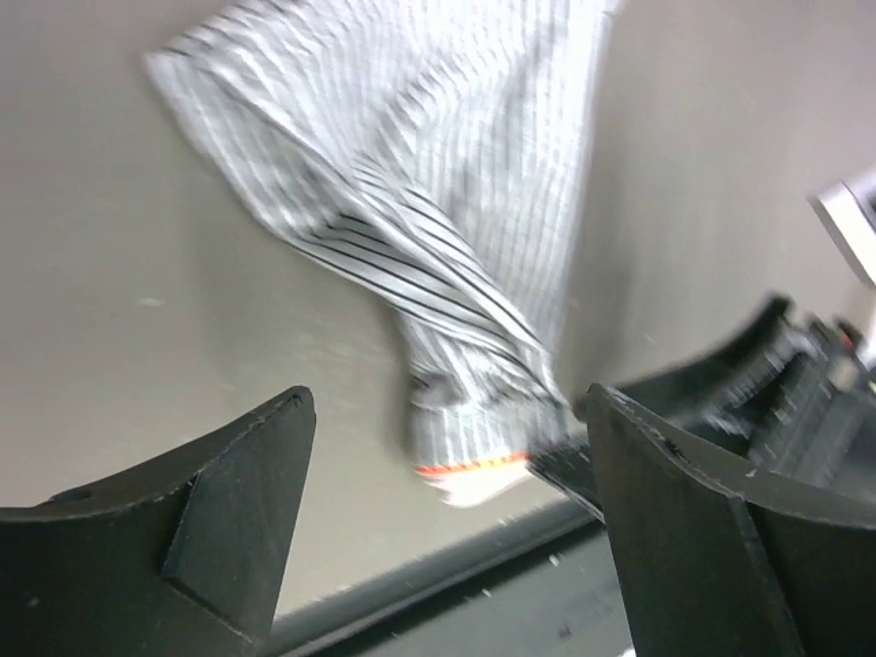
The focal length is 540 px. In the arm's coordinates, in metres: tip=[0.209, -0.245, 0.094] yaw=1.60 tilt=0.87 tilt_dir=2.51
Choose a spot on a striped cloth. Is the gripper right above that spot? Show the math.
Striped cloth: pixel (403, 137)
Going straight down, the gripper lands at: (329, 341)
Offset right in the image ≈ 0.023 m
Offset up in the image ≈ 0.076 m
Image right, in the arm's axes = (cos(yaw), sin(yaw)) = (cos(1.60), sin(1.60)) = (-0.029, 1.000)
Image up, in the arm's axes = (-sin(yaw), cos(yaw)) = (-1.000, -0.029)
Move = offset right · image right + offset up · image up = 0.023 · (-0.029, 1.000) + 0.076 · (-1.000, -0.029) = (-0.077, 0.021) m
Goal = tip + move = (0.209, -0.245) + (-0.077, 0.021) = (0.132, -0.224) m
Distance to move = √((-0.077)² + 0.021²) = 0.080 m
Lined up (within 0.02 m)? 0.080 ≥ 0.02, so no
